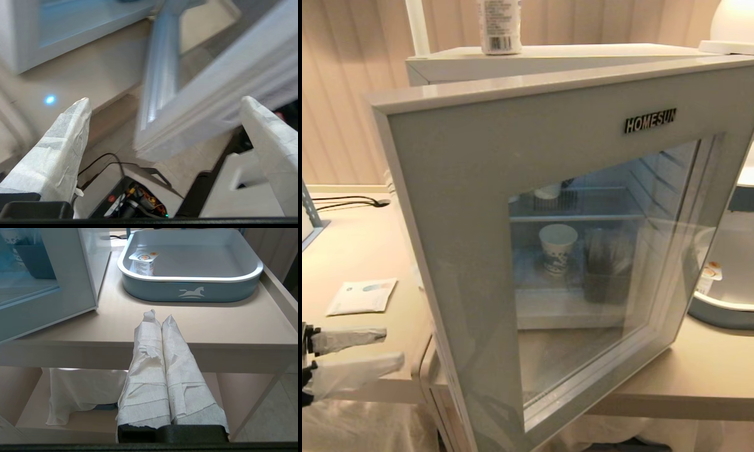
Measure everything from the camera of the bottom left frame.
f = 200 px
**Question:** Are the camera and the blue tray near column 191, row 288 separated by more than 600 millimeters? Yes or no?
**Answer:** no

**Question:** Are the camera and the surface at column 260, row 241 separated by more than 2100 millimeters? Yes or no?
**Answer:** no

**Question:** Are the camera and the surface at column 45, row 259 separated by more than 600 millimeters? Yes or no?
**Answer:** no

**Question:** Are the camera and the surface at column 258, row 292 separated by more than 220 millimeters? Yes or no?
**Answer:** yes

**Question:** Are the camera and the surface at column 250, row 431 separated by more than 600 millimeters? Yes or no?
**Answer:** yes

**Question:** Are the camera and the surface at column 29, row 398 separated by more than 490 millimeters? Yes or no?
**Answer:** yes

